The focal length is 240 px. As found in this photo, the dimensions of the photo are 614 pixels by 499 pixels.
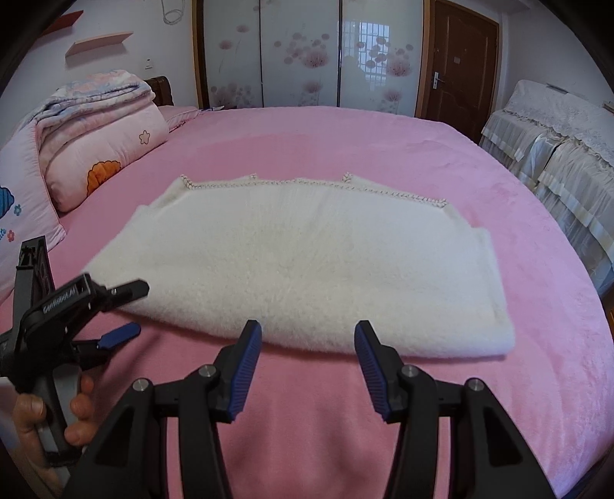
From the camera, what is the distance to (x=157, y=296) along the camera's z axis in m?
0.23

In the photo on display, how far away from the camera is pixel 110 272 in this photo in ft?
0.83

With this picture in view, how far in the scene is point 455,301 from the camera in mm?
227

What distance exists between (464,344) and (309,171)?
0.42 meters

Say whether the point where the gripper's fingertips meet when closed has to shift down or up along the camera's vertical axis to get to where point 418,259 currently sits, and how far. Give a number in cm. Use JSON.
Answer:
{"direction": "up", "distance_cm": 4.3}

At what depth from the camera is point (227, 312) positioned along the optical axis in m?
0.22

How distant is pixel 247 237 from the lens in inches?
11.82

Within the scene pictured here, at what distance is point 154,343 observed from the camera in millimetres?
196

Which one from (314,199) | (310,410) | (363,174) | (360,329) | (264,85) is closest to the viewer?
(360,329)

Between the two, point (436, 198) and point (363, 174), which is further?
point (363, 174)

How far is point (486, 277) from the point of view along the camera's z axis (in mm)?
252

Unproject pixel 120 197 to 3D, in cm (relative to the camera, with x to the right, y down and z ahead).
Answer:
(-48.9, -17.8, 45.2)

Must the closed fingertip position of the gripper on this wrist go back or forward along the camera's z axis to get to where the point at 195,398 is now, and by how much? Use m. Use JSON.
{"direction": "back", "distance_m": 0.068}

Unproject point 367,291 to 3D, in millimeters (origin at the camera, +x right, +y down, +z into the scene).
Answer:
(62, 27, 238)

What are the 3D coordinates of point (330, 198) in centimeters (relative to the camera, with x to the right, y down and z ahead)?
(3.6, -10.8, 36.8)

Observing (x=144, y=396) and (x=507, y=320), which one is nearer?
(x=144, y=396)

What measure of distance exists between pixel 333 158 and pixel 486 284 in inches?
17.25

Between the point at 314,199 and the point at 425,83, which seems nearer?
the point at 314,199

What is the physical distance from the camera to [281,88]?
165.4 cm

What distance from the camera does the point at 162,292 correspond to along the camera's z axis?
0.766 feet

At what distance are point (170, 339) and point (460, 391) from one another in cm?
24.0

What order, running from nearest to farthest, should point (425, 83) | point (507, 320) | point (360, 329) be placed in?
1. point (360, 329)
2. point (507, 320)
3. point (425, 83)

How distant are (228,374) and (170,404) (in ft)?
0.08

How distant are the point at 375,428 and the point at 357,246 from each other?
206 mm

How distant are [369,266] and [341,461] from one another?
0.20m

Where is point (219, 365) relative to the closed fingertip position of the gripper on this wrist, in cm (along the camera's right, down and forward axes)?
(-3.5, 0.2, -4.9)

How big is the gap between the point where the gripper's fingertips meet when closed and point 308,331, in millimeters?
77
